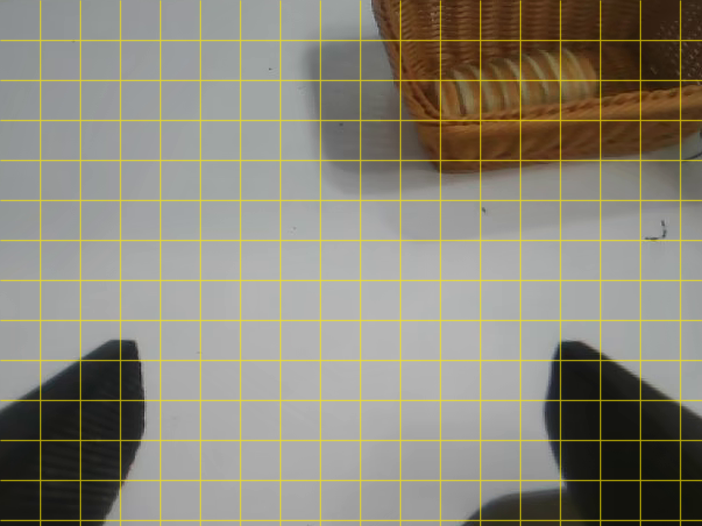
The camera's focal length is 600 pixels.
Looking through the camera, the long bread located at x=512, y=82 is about 445 mm away.
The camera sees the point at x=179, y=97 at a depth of 495 mm.
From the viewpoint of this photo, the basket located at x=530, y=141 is 404 mm away.
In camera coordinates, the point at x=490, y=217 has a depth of 420 mm.
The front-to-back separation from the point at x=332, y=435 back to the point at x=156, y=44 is 201 mm.
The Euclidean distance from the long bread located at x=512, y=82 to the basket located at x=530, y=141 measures 66 mm.
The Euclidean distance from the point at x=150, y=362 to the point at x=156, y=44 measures 314 mm.
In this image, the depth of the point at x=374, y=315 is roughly 377 mm.
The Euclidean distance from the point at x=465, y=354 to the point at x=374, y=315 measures 60 mm.
